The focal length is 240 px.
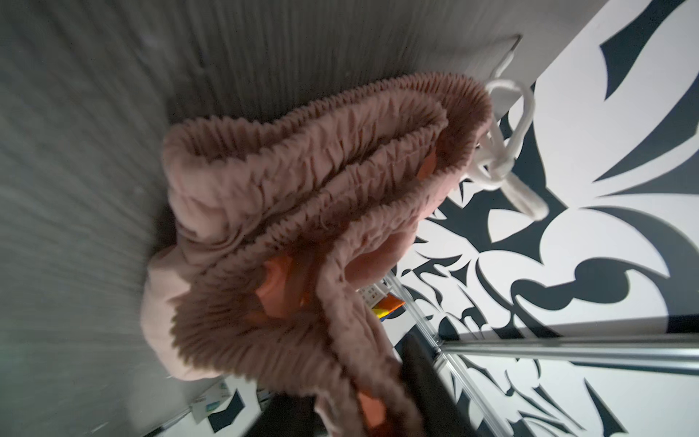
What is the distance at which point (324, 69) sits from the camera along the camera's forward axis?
0.081 metres

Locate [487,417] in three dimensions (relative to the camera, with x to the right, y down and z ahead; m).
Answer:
(0.469, 0.706, 0.889)

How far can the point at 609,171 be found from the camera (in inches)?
13.40

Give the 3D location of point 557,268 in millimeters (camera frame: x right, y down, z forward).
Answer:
(379, 106, 465)

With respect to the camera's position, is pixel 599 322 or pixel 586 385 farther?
pixel 586 385

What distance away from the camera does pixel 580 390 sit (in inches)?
21.50

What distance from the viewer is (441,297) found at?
0.824m

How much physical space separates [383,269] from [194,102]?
4.16 inches

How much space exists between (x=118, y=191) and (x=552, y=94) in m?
0.464

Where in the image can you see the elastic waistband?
[302,182]

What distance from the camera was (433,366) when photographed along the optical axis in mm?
76

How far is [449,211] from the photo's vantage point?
608 mm

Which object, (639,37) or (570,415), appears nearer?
(639,37)

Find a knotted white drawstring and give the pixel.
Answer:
[497,169]

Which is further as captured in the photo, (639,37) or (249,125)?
(639,37)

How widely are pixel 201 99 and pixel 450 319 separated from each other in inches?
36.92

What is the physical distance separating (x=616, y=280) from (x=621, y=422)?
34.3 centimetres

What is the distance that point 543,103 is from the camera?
1.172ft

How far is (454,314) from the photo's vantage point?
81.0 centimetres
